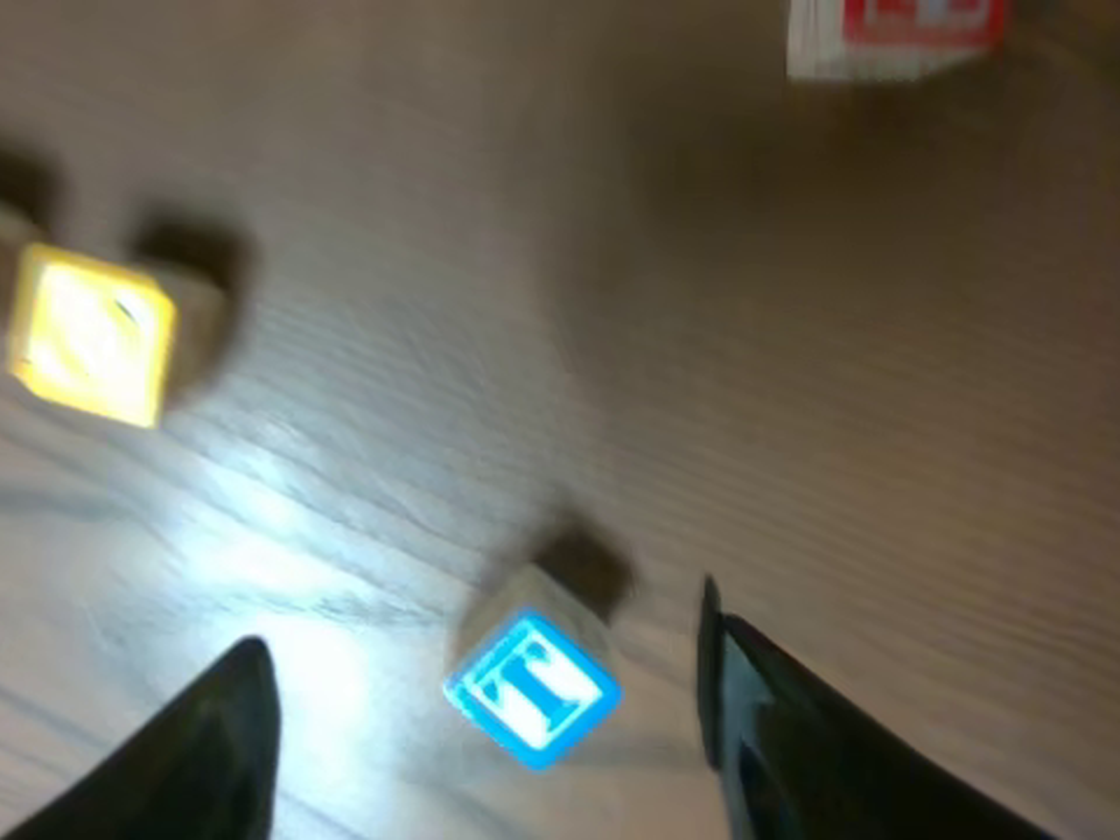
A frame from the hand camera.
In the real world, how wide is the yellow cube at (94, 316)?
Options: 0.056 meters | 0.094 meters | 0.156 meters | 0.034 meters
0.034 meters

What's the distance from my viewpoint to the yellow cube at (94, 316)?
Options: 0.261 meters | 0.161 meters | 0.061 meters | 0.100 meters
0.161 meters

